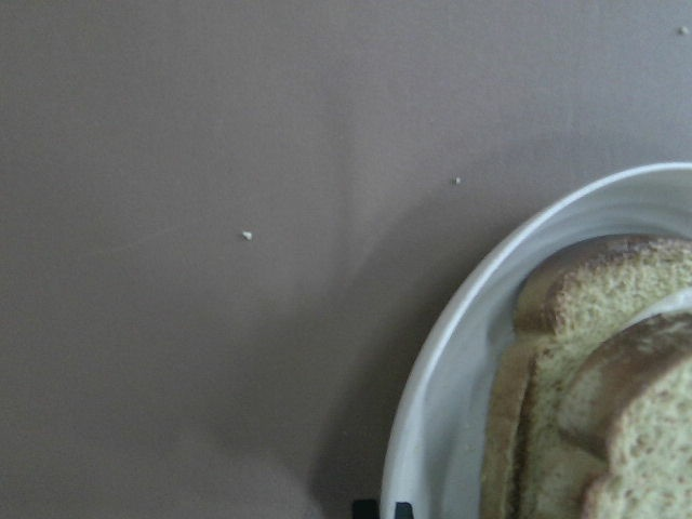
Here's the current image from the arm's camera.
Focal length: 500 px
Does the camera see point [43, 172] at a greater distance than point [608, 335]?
nope
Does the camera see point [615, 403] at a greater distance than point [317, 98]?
nope
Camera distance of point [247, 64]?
approximately 138 mm
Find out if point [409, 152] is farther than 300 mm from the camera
nope
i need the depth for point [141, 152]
approximately 134 mm
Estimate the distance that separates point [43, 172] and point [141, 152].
approximately 24 mm
